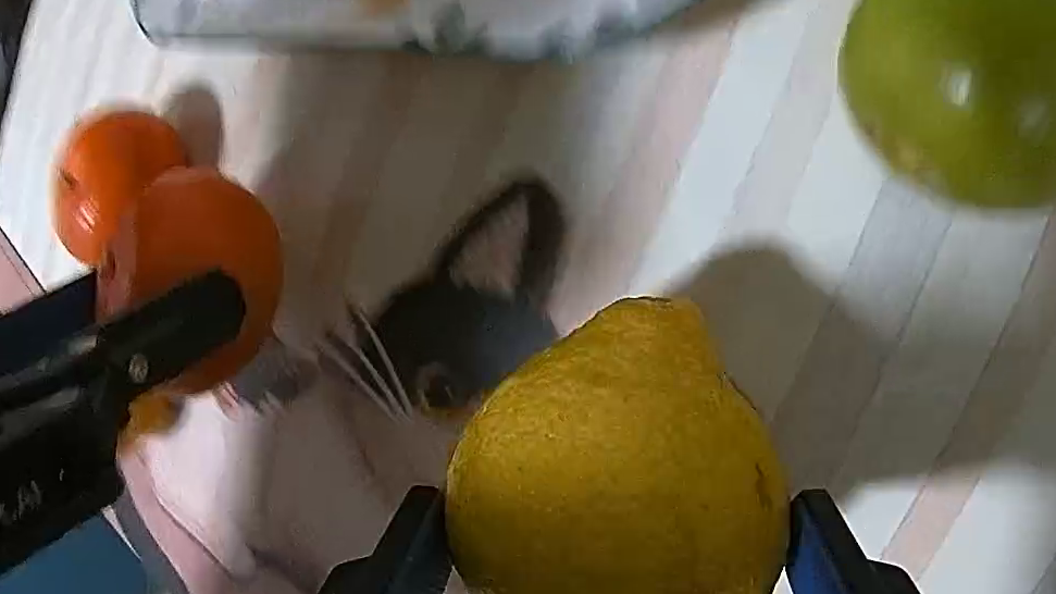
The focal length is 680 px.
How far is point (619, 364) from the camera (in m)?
0.107
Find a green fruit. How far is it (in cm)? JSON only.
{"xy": [986, 67], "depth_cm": 8.7}
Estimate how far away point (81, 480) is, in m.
0.080
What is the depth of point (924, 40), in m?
0.093
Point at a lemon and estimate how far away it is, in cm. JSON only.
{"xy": [618, 523], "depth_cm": 9.6}
